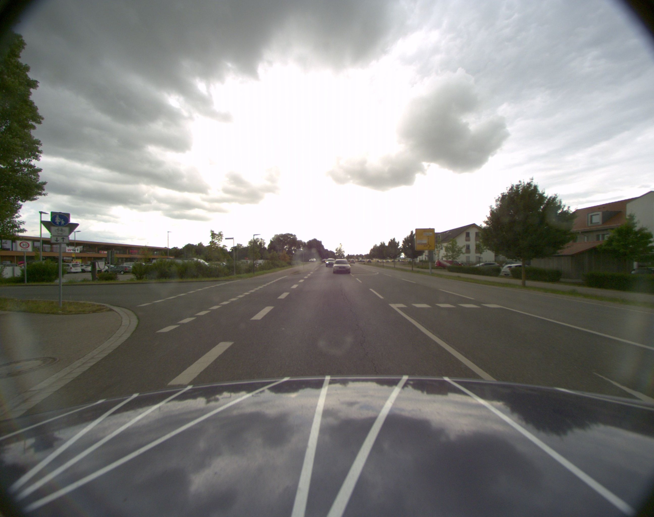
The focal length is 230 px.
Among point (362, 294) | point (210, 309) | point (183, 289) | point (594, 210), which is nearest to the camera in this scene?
point (210, 309)

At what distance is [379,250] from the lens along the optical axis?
63.3 meters

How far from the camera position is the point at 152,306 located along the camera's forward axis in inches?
347

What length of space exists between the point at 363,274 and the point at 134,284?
754 inches

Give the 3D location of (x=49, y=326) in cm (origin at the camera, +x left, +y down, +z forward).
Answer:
(737, 172, 608)

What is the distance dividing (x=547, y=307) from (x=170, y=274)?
26100mm

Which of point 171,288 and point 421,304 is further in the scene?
point 171,288

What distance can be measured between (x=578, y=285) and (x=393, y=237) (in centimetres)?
3406

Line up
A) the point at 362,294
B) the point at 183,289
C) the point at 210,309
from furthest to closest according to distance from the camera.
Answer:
the point at 183,289 → the point at 362,294 → the point at 210,309

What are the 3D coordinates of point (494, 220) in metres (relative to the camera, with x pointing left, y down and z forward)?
(-11.94, -2.91, 16.48)

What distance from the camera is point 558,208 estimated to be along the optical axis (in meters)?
14.4

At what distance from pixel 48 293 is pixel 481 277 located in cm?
3604

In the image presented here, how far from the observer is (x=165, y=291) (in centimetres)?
1260

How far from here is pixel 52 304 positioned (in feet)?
30.2

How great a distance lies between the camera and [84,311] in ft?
25.8

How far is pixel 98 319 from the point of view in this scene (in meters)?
6.84

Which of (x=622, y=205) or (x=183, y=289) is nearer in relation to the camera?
(x=183, y=289)

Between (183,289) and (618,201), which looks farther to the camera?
(618,201)

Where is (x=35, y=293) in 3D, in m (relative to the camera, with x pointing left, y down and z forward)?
(16.63, 1.83, 13.03)

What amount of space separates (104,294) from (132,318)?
26.1 feet

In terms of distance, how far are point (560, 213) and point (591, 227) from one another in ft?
83.4

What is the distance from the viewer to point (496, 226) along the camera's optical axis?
52.8 ft

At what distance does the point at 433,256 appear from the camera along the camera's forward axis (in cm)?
6462
